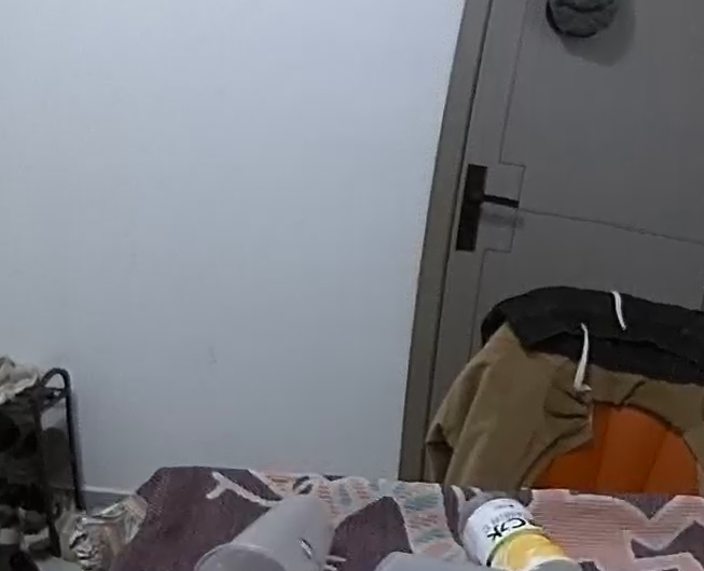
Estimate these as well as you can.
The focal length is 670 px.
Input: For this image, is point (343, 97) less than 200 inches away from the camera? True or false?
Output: True
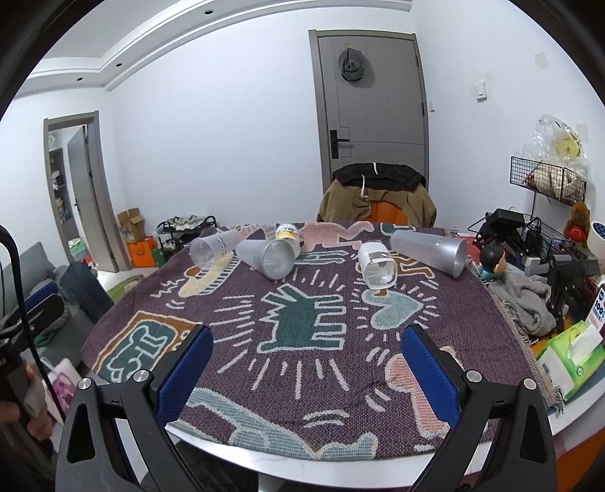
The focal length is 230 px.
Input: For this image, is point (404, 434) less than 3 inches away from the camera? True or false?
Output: False
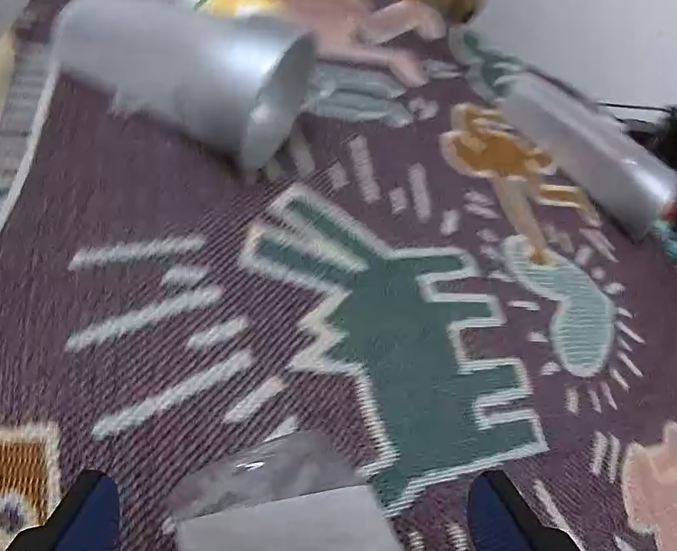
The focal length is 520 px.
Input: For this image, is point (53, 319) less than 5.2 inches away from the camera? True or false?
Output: False
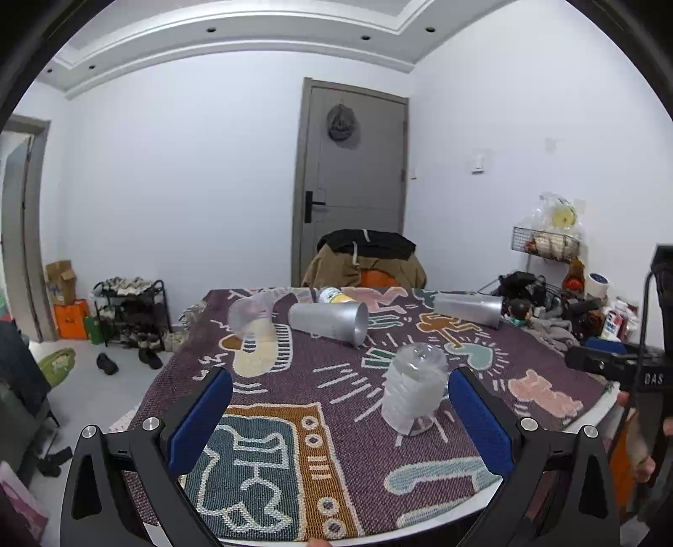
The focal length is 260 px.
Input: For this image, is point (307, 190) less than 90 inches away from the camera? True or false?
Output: True
